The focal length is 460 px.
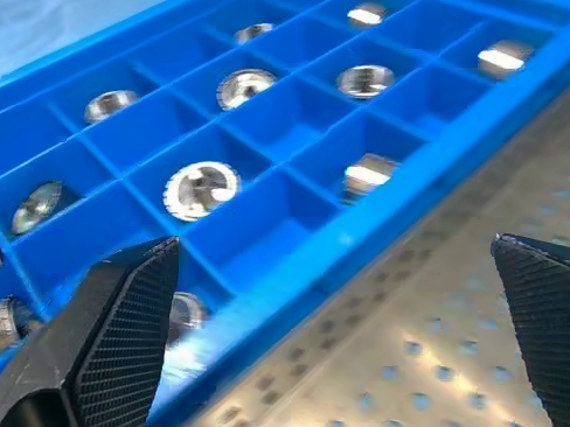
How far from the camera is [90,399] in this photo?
64mm

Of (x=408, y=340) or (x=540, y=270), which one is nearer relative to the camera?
(x=540, y=270)

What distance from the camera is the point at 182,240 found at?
19.7cm

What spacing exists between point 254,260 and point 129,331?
15.8 centimetres

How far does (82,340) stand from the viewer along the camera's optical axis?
6.4 centimetres

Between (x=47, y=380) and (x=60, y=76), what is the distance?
260 mm

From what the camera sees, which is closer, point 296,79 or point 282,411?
point 282,411

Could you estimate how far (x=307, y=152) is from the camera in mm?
226

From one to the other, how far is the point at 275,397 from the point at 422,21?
9.91 inches

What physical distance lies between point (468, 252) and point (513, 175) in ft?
0.18

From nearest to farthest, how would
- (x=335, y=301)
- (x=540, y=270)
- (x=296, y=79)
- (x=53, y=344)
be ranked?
(x=53, y=344), (x=540, y=270), (x=335, y=301), (x=296, y=79)

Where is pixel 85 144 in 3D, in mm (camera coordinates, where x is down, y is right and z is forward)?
(-37, -106, 243)

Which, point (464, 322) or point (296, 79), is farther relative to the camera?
point (296, 79)

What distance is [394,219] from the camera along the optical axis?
181 millimetres

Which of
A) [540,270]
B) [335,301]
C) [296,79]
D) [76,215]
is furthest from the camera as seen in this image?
[296,79]

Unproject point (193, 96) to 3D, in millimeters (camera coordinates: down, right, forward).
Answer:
(-73, -57, 284)

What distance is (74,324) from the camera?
0.07 metres

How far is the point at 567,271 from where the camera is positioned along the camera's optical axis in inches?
3.04

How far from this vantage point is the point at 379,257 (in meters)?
0.19

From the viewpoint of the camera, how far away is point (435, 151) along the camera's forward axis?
192mm

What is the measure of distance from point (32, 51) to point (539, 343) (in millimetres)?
466

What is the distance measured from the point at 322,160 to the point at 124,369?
0.18 m

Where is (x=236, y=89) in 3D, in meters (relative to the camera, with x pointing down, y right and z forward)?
(-0.075, -0.029, 0.275)
